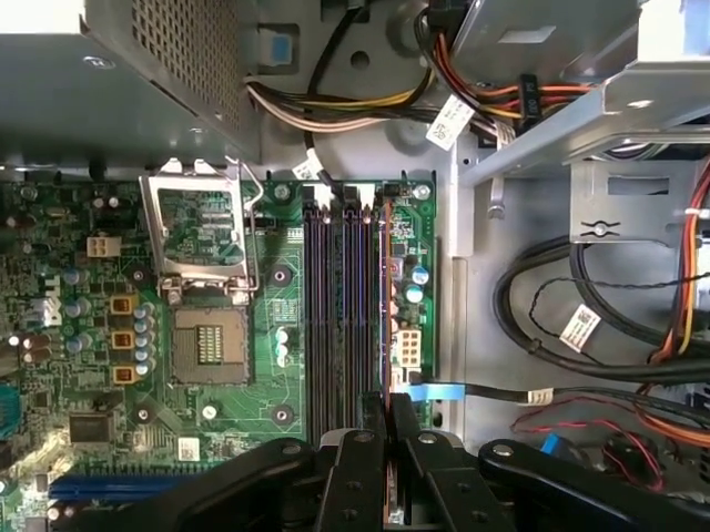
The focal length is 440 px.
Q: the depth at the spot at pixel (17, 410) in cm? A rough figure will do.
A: about 23 cm
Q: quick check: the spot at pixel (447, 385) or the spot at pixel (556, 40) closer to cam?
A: the spot at pixel (556, 40)
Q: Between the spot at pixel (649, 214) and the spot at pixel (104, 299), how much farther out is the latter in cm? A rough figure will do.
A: about 5 cm
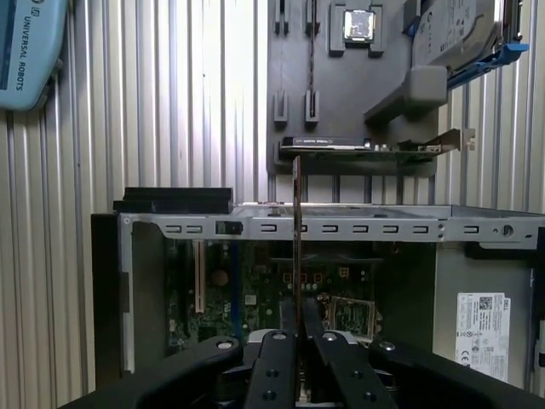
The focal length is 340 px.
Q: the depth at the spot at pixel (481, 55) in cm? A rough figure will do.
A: about 27 cm
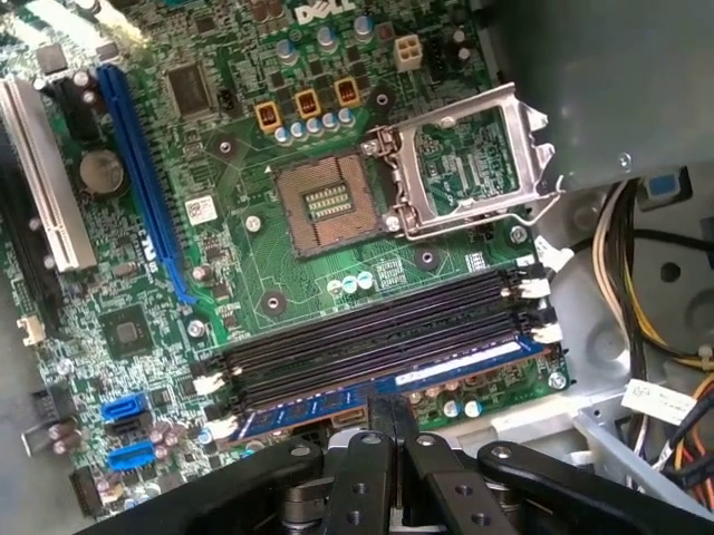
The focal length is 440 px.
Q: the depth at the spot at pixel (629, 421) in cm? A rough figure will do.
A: about 21 cm
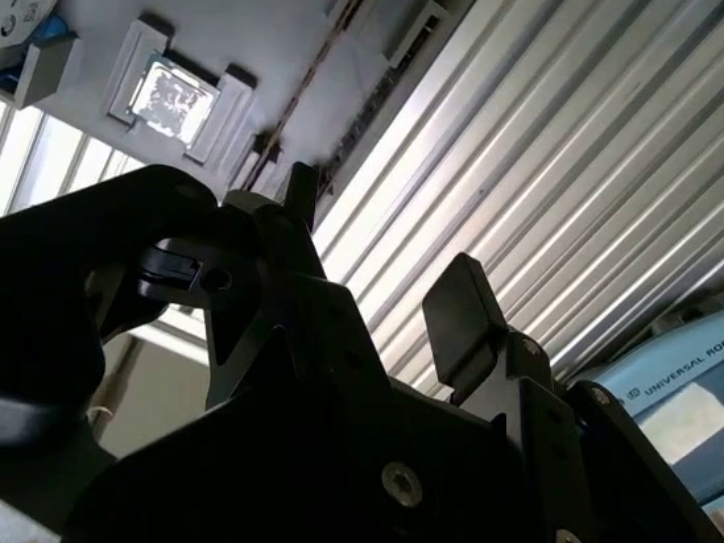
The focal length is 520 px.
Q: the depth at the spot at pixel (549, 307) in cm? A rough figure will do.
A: about 38 cm
